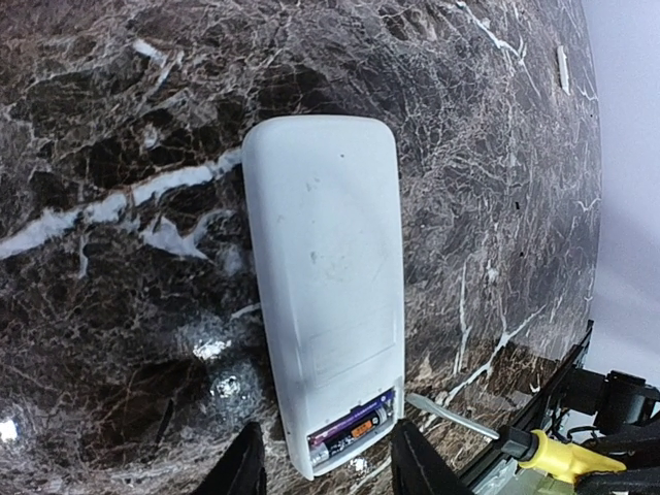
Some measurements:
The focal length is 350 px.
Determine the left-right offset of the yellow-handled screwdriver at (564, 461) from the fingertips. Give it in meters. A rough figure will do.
I'd say 0.11m right.
